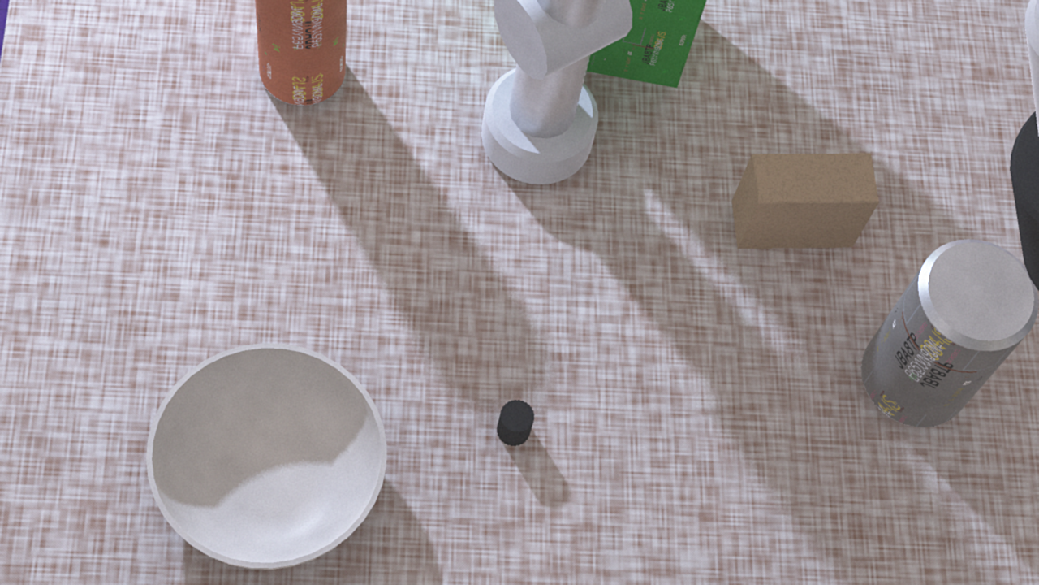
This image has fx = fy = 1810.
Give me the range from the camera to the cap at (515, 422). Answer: 101.5 cm.
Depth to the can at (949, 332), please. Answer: 95.7 cm.
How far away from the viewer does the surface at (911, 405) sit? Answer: 103.5 cm.
